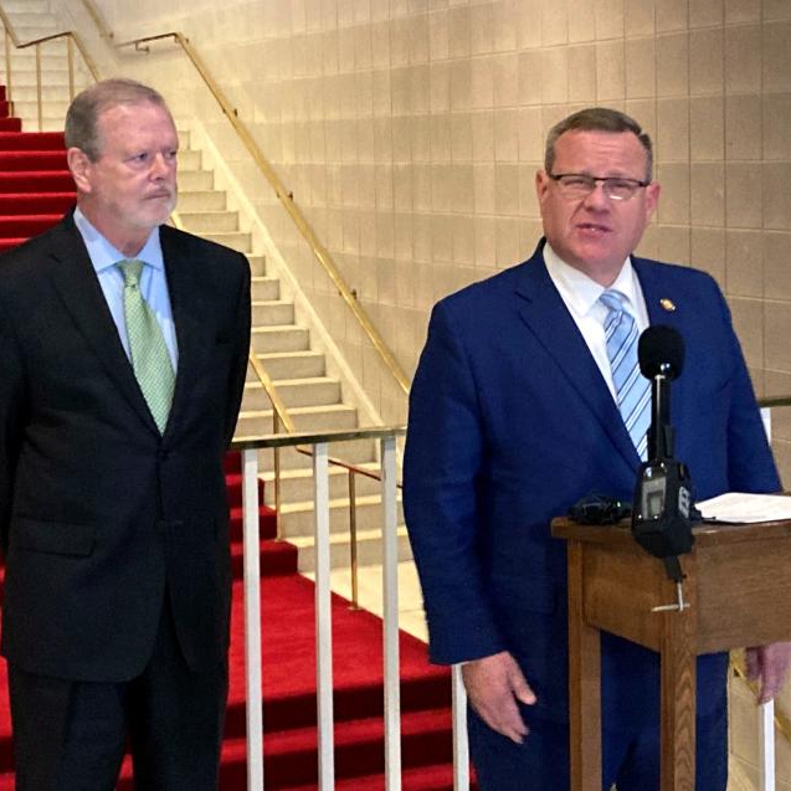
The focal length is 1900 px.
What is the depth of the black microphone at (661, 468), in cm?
257.4
